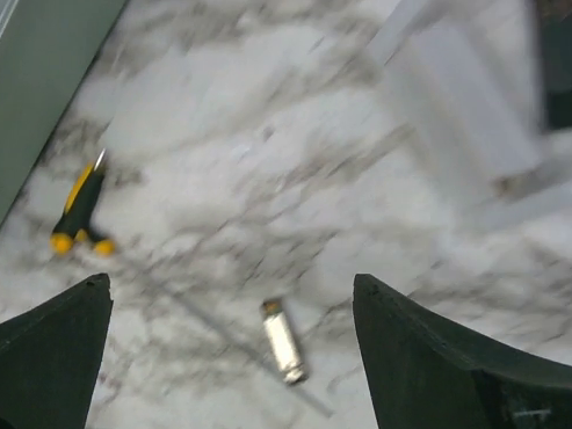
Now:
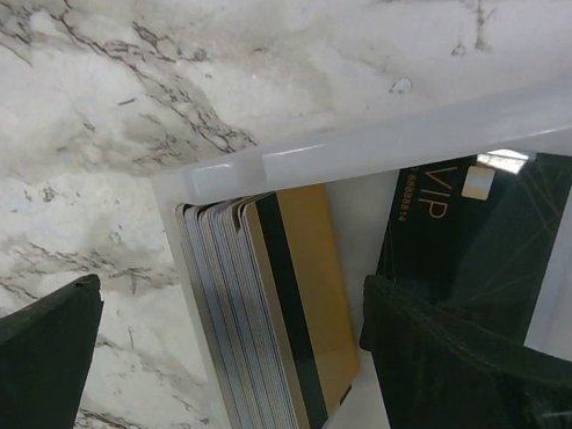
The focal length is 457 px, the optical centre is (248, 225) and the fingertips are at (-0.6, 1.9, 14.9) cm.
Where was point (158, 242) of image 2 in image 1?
[361, 132]
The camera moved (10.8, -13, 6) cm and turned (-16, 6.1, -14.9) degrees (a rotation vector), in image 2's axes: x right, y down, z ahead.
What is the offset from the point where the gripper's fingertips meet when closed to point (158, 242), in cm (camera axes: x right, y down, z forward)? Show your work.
Match in image 1: (361, 132)
Lens distortion: small
Corrected for the turn = (361, 132) rotated by (16, -6.1, 14.9) degrees = (357, 23)
Disparity in y = 23 - 242 = -219 px
Pixels from centre = 23 - 225 = -202 px
Depth = (focal length · move down - pixels from centre · move ahead) / disparity = (457 · (-13) - (-202) · 6) / (-219) = (-5941 - (-1212)) / (-219) = -4729 / (-219) = 21.6 cm
Right of the camera = (x - centre x) · depth / focal length = (158 - 248) · 21.6 / 457 = -4.3 cm
Down from the camera = (y - centre y) · depth / focal length = (242 - 225) · 21.6 / 457 = 0.8 cm
From the fingertips = (right, down, depth) - fingertips = (-4.3, 0.8, 21.6) - (-0.6, 1.9, 14.9) = (-3.7, -1.1, 6.7) cm
Between the fingers? no
